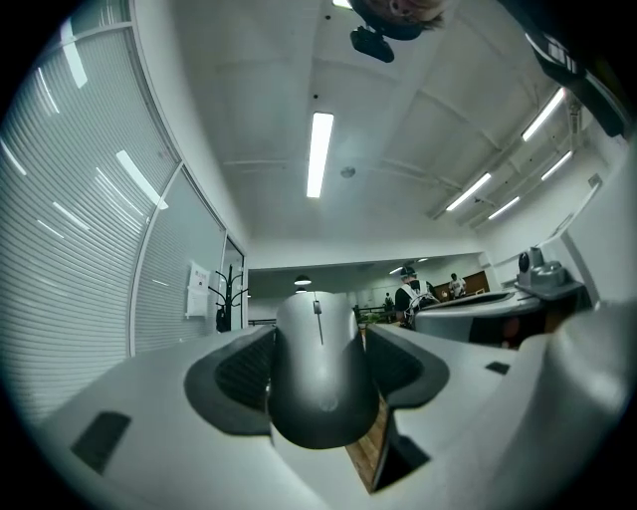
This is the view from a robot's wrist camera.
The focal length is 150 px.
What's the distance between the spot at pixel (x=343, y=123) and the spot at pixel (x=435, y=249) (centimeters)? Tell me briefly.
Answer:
From the spot at pixel (x=343, y=123) to the spot at pixel (x=435, y=249) it is 395.4 centimeters.
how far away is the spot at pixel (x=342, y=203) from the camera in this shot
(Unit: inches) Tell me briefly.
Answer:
Seen from the camera, the spot at pixel (x=342, y=203) lies at a depth of 138.4 inches.
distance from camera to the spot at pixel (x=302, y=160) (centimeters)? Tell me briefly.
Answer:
The range from the camera to the spot at pixel (x=302, y=160) is 234.7 centimeters.
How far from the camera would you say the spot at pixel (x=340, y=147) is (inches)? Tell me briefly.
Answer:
In this image, the depth of the spot at pixel (x=340, y=147) is roughly 87.0 inches.
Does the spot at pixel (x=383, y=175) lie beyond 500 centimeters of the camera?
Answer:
No.
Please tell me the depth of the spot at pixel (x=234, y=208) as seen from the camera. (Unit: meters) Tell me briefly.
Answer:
The range from the camera to the spot at pixel (x=234, y=208) is 2.117 meters.
